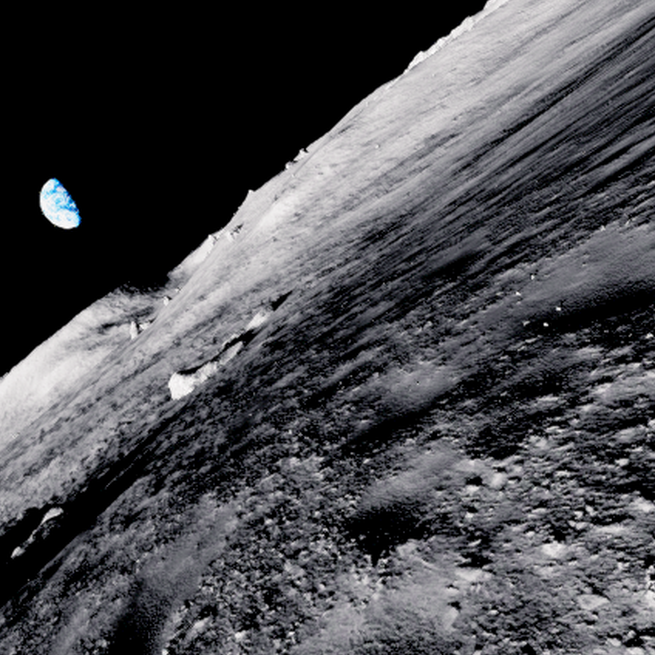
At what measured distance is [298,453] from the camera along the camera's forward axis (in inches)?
185

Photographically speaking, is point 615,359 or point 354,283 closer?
point 615,359

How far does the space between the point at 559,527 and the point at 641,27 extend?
33.9 metres

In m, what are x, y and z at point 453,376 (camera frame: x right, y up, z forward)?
(0.98, -0.39, 3.81)

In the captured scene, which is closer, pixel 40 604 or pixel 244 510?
pixel 244 510

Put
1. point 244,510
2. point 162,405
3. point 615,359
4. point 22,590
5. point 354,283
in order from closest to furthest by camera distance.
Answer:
point 615,359, point 244,510, point 22,590, point 354,283, point 162,405

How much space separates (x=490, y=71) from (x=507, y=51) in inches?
175

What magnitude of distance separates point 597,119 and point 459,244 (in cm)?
435

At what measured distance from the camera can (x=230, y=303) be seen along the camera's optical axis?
5247cm

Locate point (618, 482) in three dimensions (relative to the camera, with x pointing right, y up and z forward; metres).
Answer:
(1.15, -0.61, 1.88)

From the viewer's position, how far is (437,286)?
6.74 m

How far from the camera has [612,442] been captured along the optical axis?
209cm

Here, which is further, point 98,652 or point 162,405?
point 162,405

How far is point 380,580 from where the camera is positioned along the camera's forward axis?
2.35 metres

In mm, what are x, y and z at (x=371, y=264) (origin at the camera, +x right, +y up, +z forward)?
(1483, 2037, 16540)

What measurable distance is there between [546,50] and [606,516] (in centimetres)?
5438

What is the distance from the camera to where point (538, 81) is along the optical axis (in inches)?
1498

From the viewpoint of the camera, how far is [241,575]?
3361mm

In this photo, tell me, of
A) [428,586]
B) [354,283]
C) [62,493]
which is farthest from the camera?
[62,493]

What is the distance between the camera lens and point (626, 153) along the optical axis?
19.5 ft

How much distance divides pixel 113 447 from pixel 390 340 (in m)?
25.8

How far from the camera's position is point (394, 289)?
8901mm

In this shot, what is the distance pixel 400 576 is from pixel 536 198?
6.44m
